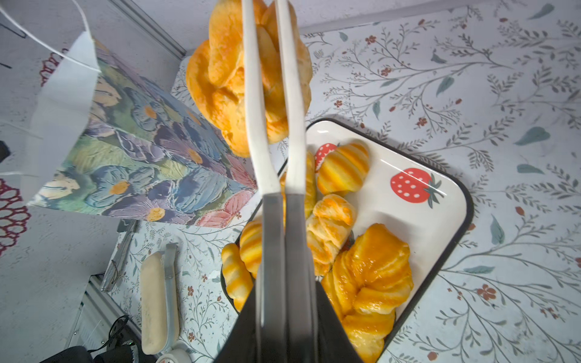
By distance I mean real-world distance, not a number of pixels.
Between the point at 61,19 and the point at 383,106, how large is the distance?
767 mm

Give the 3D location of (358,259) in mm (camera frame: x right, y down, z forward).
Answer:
(92, 102, 265)

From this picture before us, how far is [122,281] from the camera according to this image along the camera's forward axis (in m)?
0.544

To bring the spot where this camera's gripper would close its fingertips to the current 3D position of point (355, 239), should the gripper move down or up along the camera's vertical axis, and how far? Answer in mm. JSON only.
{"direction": "down", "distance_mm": 40}

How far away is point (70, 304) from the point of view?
0.592 m

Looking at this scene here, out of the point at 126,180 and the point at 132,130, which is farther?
the point at 126,180

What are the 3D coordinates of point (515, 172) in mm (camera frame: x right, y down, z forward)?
(276, -4, 246)

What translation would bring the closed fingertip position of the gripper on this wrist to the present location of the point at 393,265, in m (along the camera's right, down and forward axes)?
(0.128, 0.050, 0.150)

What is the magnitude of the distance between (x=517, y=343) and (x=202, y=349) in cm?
46.3

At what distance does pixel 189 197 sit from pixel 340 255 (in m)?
0.240

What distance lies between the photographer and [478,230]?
0.816 ft

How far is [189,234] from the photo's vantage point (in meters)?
0.474

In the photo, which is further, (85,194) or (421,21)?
(421,21)

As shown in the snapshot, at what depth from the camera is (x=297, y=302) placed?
0.201 ft

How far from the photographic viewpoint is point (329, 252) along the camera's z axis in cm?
28.4

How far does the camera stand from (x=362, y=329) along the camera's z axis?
0.796 feet

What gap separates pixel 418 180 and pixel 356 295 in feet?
0.554

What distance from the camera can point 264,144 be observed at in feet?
0.246

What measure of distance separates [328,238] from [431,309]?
0.146 m

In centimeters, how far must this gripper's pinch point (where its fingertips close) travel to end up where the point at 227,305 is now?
35.6

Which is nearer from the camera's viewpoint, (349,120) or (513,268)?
(513,268)

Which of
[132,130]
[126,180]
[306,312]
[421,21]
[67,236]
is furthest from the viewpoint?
[67,236]

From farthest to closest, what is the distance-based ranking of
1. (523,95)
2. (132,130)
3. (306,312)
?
(523,95) > (132,130) > (306,312)

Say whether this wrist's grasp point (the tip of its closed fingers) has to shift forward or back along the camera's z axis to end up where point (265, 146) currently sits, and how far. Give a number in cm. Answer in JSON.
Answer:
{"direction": "back", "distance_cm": 1.9}

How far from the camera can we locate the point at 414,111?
31.4 centimetres

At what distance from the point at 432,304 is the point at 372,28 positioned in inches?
16.94

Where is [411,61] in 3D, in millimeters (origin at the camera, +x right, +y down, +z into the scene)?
(202, -177, 334)
